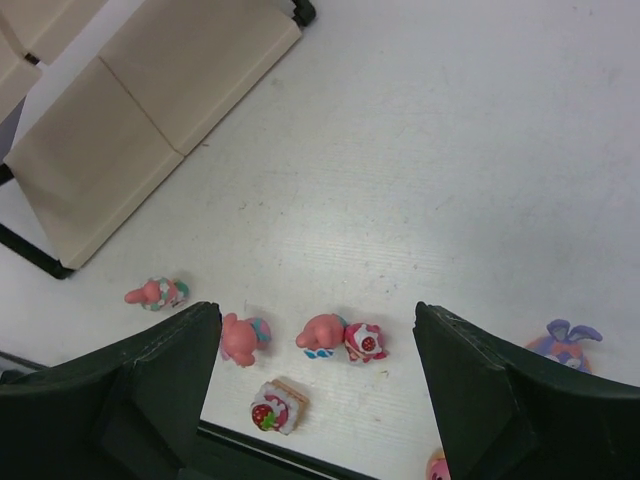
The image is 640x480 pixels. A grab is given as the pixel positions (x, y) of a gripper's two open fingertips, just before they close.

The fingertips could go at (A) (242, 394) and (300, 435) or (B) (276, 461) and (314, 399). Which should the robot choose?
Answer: A

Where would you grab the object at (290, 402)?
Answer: [[253, 440], [291, 380]]

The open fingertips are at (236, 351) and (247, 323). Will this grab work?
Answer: No

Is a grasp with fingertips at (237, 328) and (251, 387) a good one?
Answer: No

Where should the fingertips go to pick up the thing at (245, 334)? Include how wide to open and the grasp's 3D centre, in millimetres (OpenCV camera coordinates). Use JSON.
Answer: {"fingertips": [[238, 378], [249, 301]], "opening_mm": 86, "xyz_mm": [-83, 114, 442]}

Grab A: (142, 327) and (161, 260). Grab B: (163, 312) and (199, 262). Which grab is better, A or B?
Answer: A

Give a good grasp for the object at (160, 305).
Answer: [[139, 321], [169, 267]]

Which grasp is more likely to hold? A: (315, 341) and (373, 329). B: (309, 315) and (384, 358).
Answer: B

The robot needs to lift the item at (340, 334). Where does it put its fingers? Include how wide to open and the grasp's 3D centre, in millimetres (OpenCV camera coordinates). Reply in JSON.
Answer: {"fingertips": [[341, 304], [345, 367]], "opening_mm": 63, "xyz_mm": [26, 99, 401]}

